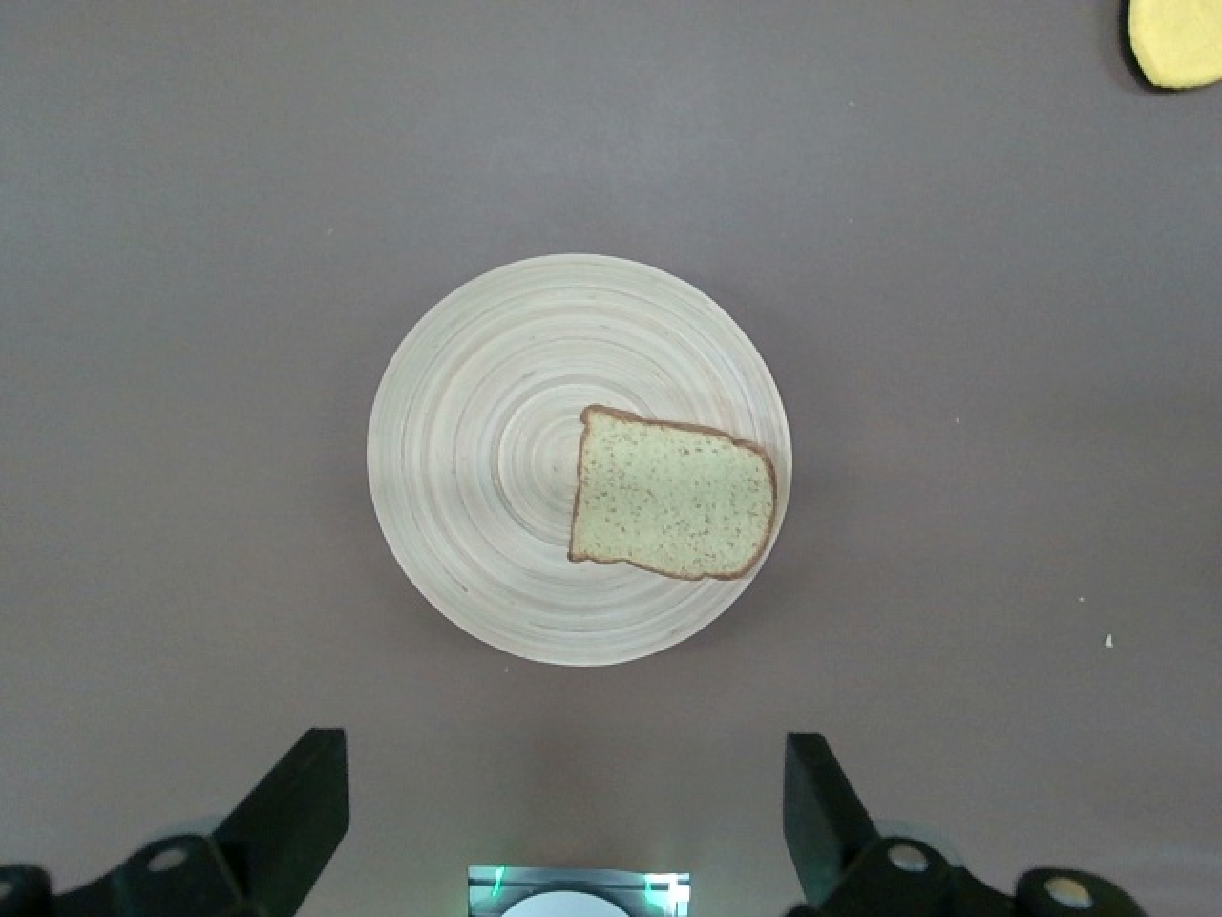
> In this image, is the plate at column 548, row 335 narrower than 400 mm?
Yes
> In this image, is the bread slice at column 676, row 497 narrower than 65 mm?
No
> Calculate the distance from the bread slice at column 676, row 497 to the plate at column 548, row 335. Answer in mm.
143 mm
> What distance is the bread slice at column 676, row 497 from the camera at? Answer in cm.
51.6 cm
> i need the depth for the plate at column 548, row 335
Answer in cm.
51.3 cm
